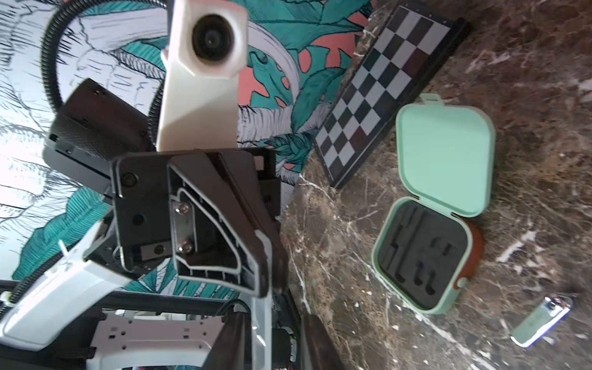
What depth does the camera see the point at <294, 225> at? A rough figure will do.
Depth: 61 cm.

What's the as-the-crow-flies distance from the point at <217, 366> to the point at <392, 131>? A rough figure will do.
Close to 42 cm.

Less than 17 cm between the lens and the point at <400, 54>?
no

